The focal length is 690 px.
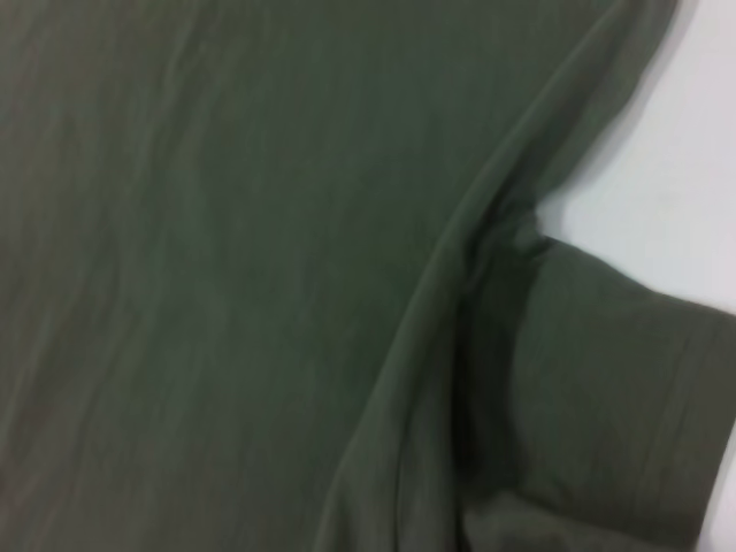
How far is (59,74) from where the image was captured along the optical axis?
0.421m

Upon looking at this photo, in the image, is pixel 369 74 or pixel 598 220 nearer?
pixel 598 220

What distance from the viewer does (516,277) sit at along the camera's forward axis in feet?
0.828

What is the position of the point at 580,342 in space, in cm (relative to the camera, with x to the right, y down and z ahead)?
(6.9, 2.2, 23.4)

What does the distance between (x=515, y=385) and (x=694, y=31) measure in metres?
0.152

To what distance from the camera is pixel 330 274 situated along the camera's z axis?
0.286m

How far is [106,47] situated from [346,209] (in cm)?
21.5

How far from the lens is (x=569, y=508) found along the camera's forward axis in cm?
21.6

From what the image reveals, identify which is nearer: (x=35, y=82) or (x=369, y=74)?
(x=369, y=74)

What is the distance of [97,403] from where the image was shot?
30.7cm

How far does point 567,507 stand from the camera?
0.709 feet

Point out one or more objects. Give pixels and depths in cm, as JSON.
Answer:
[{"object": "sleeve", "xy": [610, 392], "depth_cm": 22.4}, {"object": "shirt", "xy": [231, 230], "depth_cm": 31.7}]

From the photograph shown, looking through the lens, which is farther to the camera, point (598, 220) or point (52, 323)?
point (52, 323)

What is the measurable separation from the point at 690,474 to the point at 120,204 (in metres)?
0.282

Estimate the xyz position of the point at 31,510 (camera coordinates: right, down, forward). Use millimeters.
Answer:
(-145, 98, 297)

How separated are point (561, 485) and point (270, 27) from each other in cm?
26.7

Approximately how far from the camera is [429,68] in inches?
12.15

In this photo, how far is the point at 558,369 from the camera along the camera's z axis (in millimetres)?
233
